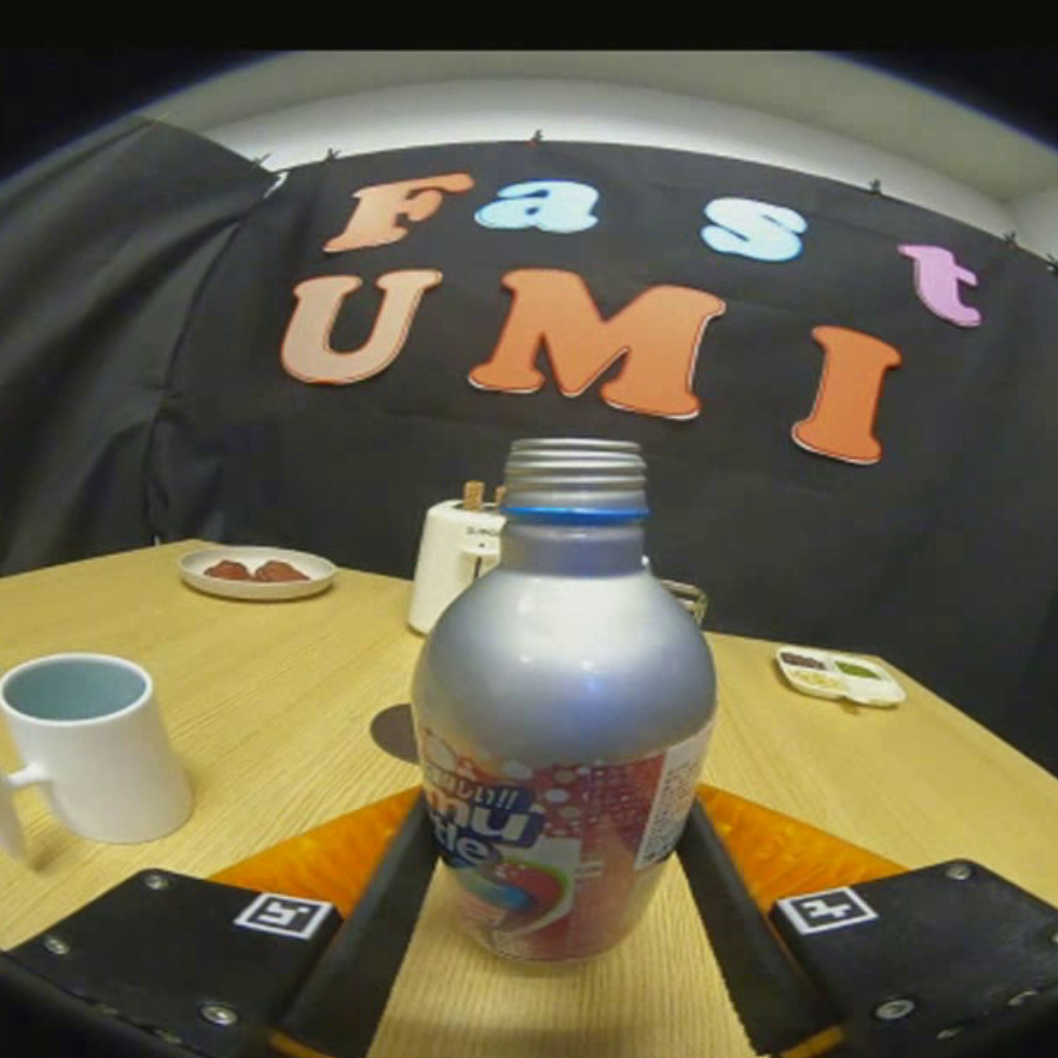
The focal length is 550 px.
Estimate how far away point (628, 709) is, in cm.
9.7
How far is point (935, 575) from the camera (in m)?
0.729
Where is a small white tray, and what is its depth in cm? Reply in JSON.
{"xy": [839, 676], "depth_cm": 61.3}
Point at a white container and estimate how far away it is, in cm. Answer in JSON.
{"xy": [453, 565], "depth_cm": 58.9}
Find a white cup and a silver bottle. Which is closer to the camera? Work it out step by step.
White cup: pixel (95, 751), depth ≈ 15.7 cm
Silver bottle: pixel (563, 714), depth ≈ 9.6 cm
Comparison: 9.6 < 15.7
Closer: silver bottle
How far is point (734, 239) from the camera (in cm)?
68.2
